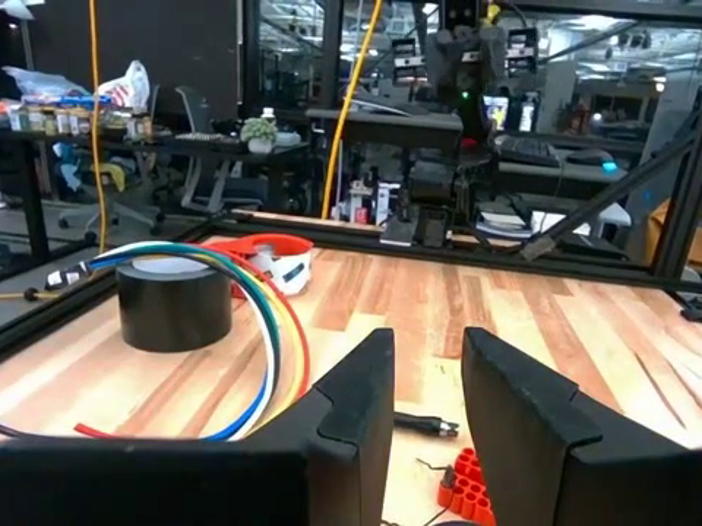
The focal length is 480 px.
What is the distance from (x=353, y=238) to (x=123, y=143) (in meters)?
1.736

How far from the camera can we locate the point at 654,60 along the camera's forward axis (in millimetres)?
3526

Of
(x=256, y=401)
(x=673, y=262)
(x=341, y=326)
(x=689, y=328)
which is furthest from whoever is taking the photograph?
(x=673, y=262)

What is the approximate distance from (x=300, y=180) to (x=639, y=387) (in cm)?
223.1

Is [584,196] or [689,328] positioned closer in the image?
[689,328]

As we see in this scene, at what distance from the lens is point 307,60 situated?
349.2 cm

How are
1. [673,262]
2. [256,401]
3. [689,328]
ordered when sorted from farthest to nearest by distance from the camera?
[673,262], [689,328], [256,401]

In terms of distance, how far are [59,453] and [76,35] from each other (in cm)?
431.5

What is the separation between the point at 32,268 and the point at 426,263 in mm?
2709

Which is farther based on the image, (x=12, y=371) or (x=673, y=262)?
(x=673, y=262)

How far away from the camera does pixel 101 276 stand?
54.2 centimetres

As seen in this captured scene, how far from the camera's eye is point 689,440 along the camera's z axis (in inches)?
14.49

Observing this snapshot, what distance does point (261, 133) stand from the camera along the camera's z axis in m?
2.012

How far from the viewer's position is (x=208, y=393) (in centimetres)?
39.2

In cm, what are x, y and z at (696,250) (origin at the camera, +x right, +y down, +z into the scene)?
(113.6, -4.1, 149.1)

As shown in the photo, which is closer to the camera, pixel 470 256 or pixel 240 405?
pixel 240 405

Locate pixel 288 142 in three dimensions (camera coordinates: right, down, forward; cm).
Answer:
(-29.5, -57.7, 228.9)

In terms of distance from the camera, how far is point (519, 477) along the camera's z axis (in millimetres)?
68

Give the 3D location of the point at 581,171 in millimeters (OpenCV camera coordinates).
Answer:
(524, -208, 1051)

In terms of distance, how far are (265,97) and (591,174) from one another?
2.975 m

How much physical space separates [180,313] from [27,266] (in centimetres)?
275.5

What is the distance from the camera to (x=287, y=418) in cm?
6.4

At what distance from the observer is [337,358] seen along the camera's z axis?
1.497 ft
